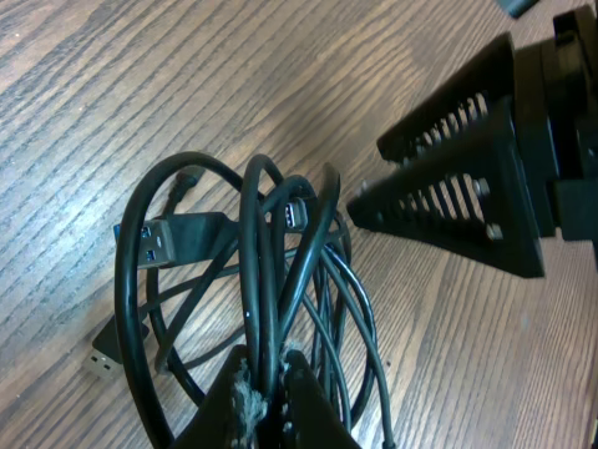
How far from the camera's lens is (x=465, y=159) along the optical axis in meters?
0.144

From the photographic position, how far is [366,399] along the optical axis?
0.779 ft

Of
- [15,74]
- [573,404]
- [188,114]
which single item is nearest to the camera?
[15,74]

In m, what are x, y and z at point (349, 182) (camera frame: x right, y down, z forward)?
(0.033, -0.028, 0.273)

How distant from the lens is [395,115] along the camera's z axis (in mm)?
310

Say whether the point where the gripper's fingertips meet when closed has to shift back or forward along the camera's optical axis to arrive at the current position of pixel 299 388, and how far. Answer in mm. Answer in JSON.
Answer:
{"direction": "back", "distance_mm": 22}

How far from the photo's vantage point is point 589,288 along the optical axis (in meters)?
0.389

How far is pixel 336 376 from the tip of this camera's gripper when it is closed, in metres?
0.115

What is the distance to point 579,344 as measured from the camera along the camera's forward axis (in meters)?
0.362

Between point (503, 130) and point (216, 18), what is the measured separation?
193 millimetres

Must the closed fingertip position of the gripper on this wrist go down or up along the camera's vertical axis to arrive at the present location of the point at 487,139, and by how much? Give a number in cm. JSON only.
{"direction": "up", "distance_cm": 6.2}

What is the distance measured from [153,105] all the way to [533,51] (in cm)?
17.8

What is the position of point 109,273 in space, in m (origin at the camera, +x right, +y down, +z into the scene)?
(-0.091, 0.023, 0.187)

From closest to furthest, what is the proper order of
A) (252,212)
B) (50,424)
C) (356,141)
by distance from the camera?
(252,212)
(50,424)
(356,141)

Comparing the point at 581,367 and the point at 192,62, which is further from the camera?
the point at 581,367

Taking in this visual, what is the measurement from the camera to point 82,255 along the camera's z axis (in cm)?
18.3

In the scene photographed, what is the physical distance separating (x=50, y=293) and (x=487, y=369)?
287 millimetres

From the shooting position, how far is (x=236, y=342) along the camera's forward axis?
0.694 feet

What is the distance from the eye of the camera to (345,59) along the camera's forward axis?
0.975 feet

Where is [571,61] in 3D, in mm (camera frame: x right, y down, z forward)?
(92, -55, 142)

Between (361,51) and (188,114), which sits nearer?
(188,114)

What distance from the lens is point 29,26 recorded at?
0.631 ft

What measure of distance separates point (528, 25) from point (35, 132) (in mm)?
483

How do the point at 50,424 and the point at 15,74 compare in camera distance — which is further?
the point at 15,74

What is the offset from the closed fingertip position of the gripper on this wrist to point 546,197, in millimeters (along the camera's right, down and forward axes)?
(88, -43, 43)

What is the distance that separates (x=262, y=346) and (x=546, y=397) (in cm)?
32.8
